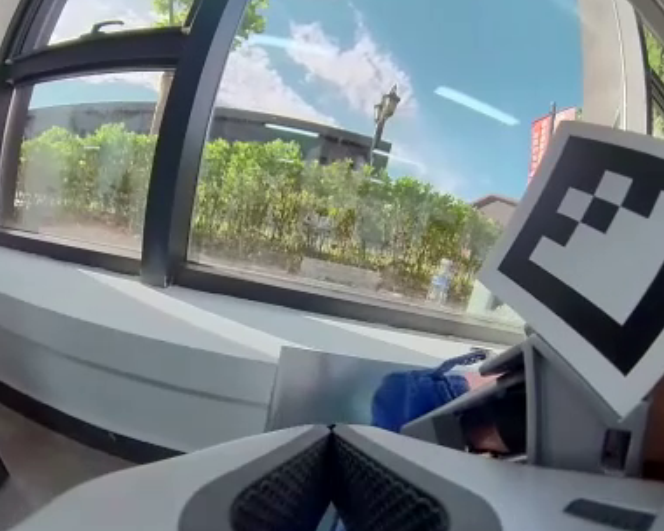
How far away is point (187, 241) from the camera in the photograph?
2.321ft

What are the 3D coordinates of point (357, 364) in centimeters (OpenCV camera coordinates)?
(2.9, 11.1, 28.2)

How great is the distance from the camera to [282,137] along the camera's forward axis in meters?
0.72

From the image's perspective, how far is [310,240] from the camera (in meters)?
0.78

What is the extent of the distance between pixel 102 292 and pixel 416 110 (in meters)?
0.98

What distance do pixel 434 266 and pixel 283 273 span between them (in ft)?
1.58

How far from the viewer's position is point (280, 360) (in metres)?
0.26

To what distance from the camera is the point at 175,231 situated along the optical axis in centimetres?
62.9

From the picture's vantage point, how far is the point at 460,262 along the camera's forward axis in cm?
84.9

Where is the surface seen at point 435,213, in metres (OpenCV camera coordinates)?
(0.328, -0.168, 0.808)

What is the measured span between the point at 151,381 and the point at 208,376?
4.87 inches

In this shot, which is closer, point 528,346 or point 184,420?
point 528,346

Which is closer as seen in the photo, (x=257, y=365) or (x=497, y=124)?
(x=257, y=365)

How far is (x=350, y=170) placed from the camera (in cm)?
75.6

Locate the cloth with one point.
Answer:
(430, 390)

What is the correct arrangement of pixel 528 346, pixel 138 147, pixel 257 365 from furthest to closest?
1. pixel 138 147
2. pixel 257 365
3. pixel 528 346

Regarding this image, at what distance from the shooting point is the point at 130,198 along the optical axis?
0.67 meters

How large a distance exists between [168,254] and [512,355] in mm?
719
